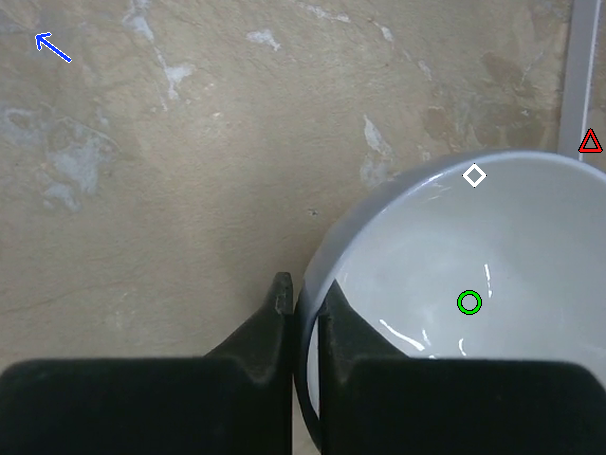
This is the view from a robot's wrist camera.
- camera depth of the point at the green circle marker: 17cm
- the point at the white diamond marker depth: 14cm
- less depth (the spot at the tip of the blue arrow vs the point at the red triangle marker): the spot at the tip of the blue arrow
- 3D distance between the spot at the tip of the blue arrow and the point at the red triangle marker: 24cm
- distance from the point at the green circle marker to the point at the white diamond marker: 6cm
